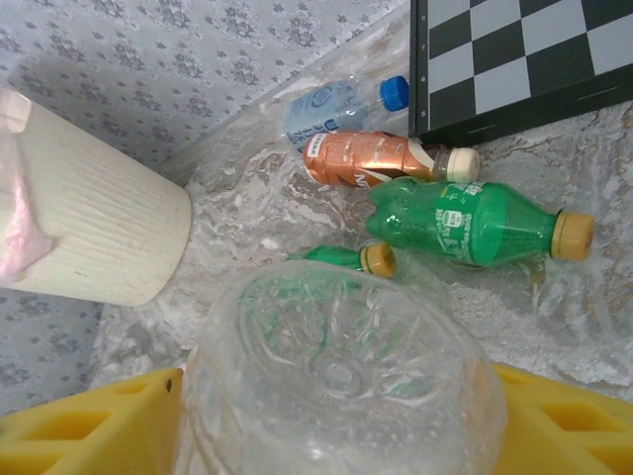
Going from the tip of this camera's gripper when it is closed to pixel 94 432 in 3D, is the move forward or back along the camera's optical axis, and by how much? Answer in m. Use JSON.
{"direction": "back", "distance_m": 0.031}

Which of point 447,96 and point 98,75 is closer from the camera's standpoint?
point 447,96

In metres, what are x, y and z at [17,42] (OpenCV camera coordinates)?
(-0.438, -0.285, 0.558)

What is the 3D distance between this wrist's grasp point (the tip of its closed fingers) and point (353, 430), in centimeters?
1.7

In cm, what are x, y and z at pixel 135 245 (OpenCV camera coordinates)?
(-25.6, 1.1, 53.9)

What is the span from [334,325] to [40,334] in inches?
30.49

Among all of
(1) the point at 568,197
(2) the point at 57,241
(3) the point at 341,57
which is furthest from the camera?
(3) the point at 341,57

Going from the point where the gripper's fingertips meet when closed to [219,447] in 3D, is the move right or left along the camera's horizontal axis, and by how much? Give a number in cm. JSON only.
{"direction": "left", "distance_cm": 2.1}

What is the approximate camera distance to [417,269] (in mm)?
340

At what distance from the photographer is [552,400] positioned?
7.0 centimetres

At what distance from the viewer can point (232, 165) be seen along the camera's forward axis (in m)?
0.600

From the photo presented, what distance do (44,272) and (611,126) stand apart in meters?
0.609

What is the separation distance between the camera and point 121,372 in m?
0.599

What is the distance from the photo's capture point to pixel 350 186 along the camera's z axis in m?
0.386

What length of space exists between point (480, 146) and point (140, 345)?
54.2 cm

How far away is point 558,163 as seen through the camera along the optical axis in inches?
11.65

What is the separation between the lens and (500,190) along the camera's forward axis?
263mm

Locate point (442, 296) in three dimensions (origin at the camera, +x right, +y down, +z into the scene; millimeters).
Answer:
(103, 48, 317)

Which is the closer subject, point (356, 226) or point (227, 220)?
point (356, 226)

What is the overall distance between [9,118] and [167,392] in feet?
1.640

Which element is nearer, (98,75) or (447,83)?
(447,83)

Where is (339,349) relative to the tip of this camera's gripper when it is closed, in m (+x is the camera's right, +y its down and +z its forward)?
(0.004, -0.008, 0.003)

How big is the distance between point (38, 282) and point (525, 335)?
0.557 metres

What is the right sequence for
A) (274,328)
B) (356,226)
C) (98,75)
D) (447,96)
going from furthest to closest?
(98,75) > (356,226) > (447,96) > (274,328)

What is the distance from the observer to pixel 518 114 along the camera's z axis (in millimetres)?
301

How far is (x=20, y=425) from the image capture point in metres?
0.065

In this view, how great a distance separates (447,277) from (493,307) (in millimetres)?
44
